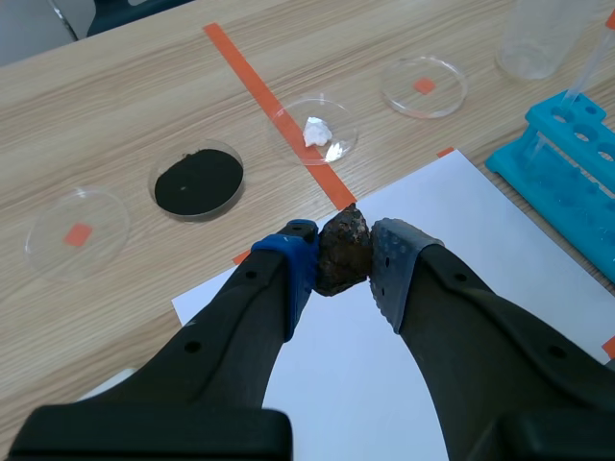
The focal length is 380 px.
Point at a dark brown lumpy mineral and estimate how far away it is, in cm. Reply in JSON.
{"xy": [344, 256], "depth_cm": 14.7}
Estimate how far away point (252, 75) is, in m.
0.421
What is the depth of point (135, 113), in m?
0.396
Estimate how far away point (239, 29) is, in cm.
46.3
